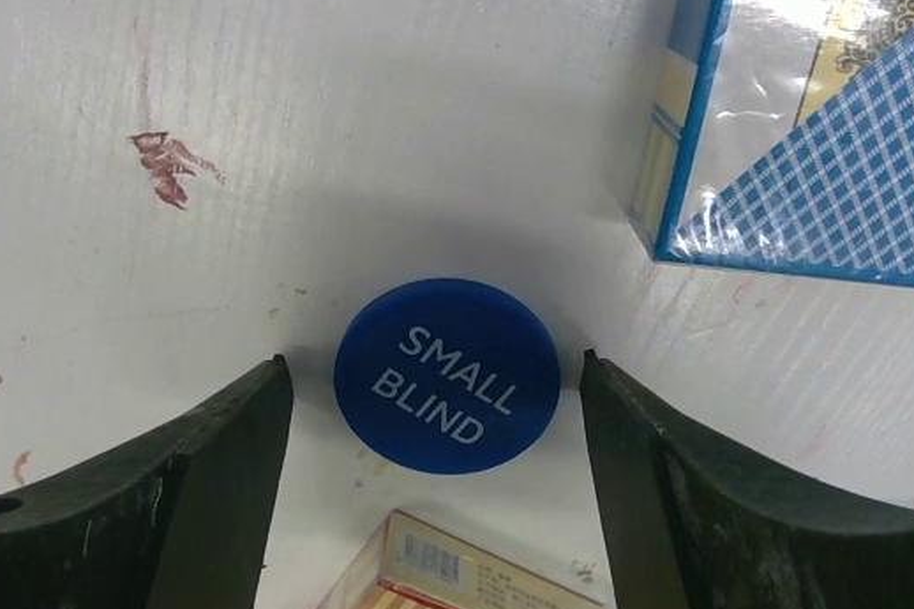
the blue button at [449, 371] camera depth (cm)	14.7
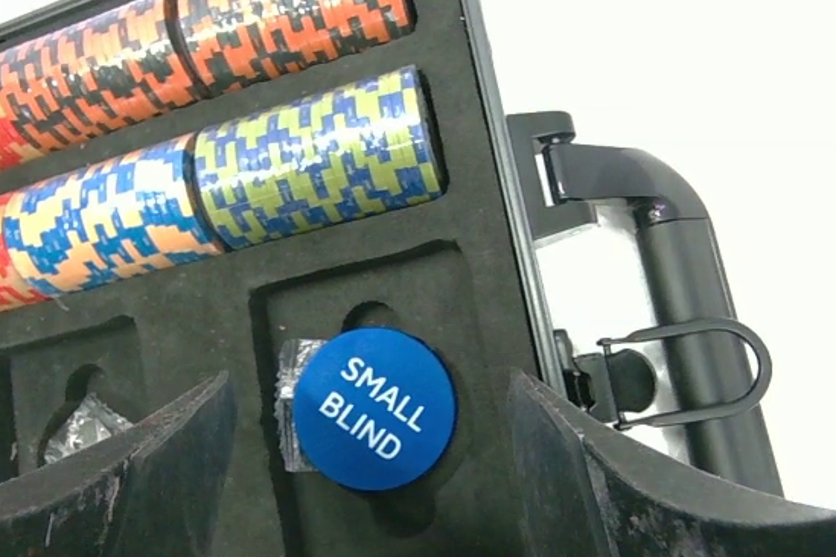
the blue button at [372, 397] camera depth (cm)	17.7
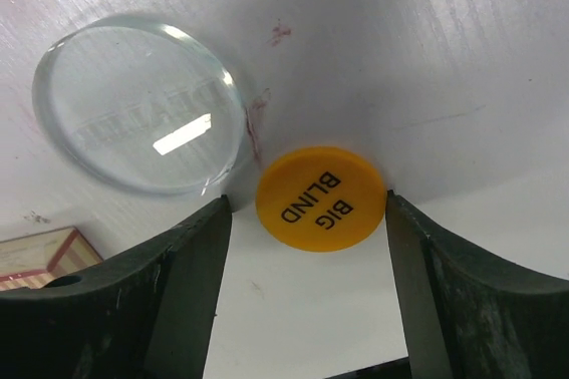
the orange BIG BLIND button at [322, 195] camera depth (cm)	14.9
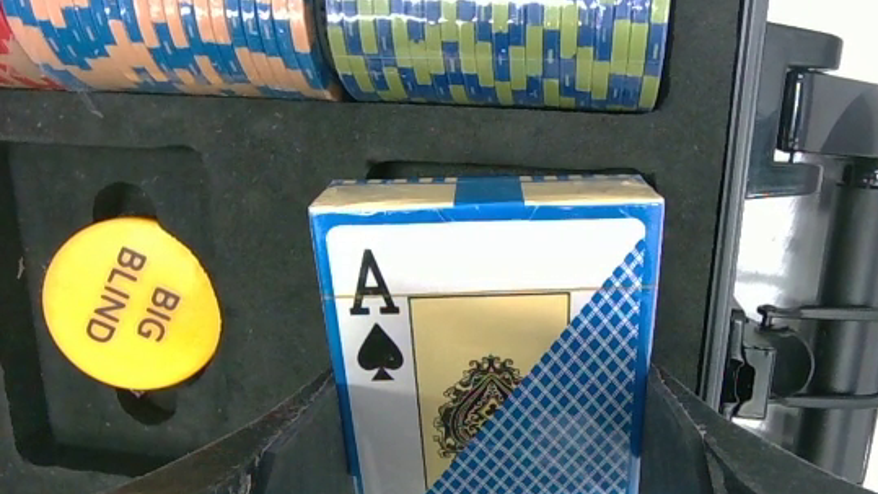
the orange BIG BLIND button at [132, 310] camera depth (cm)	17.9
